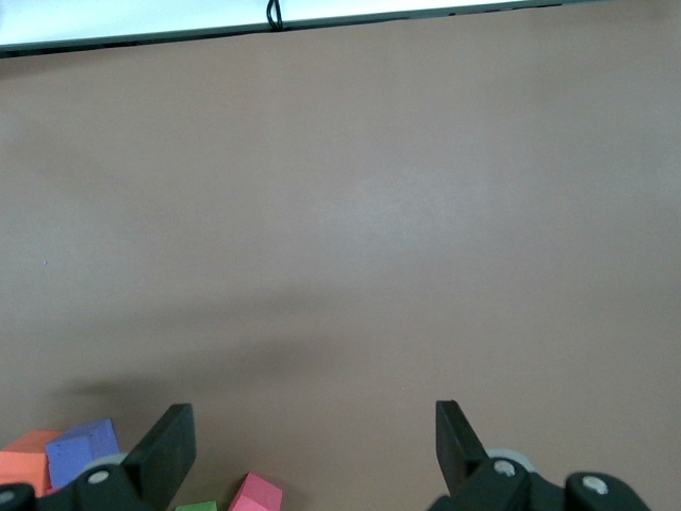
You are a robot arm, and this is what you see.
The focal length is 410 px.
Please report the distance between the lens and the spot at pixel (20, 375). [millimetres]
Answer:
609 millimeters.
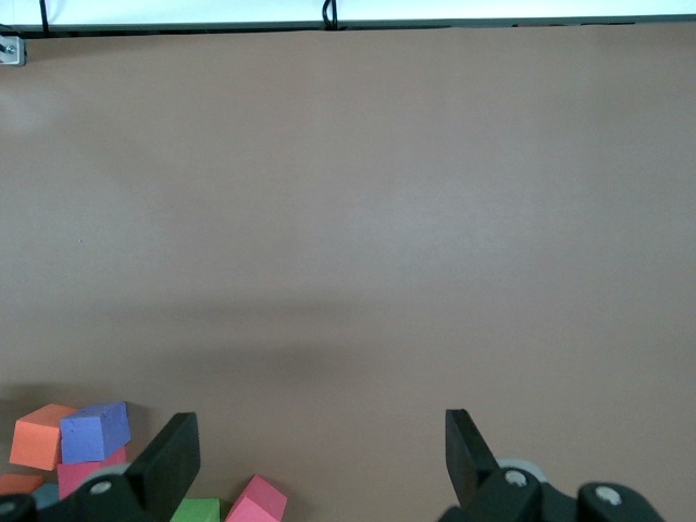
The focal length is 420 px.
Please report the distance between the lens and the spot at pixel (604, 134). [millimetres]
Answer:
593 millimeters.
